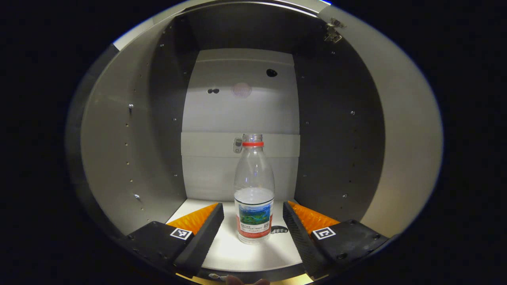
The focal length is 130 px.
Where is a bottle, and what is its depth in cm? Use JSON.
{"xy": [254, 178], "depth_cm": 16.9}
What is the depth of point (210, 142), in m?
0.347
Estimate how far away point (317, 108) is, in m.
0.268
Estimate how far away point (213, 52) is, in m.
0.339
